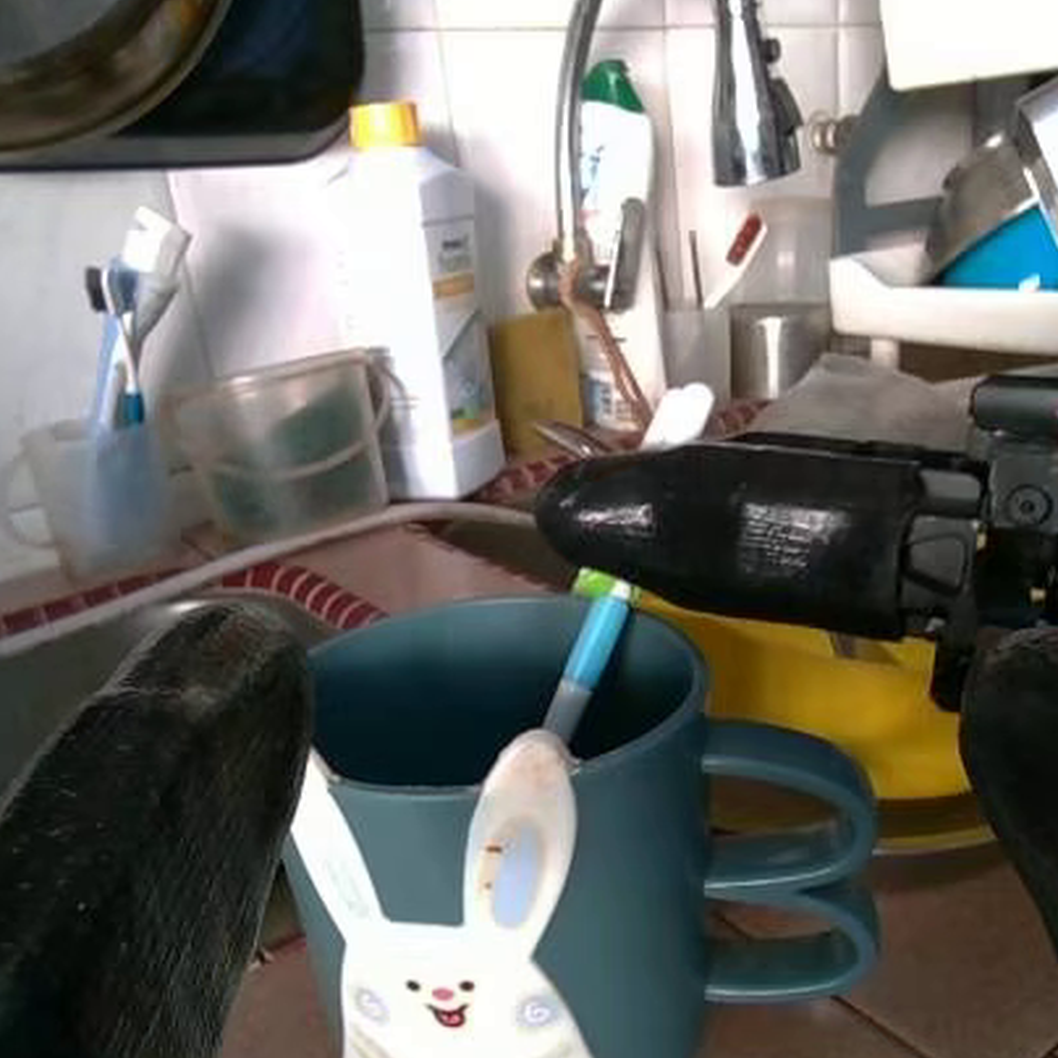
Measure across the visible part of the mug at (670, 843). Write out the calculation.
Physical size ≈ 10.3 cm
Edges: (308, 939), (867, 791)
Size in pixels = √((867 - 308)² + (939 - 791)²) = 578 px
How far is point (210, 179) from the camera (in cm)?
59.6
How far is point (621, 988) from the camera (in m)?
0.180
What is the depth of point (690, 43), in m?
0.771
